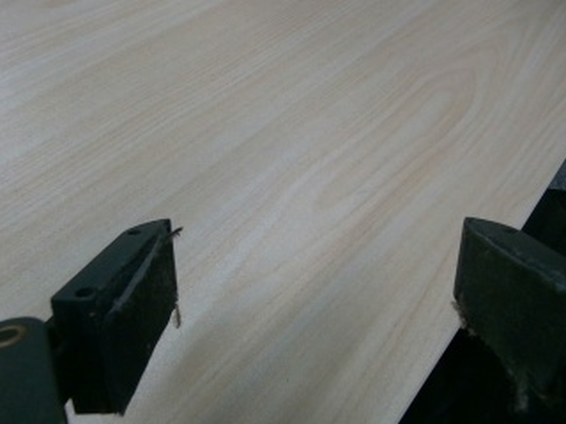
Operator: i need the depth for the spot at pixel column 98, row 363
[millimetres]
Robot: about 64 mm
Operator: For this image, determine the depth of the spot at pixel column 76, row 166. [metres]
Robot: about 0.150 m
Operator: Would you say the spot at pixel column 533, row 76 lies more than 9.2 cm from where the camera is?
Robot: yes
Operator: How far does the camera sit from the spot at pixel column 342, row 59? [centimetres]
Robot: about 20.1 cm
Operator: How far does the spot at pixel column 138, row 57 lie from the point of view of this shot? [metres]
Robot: about 0.185 m
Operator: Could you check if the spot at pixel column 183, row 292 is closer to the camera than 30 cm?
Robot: yes
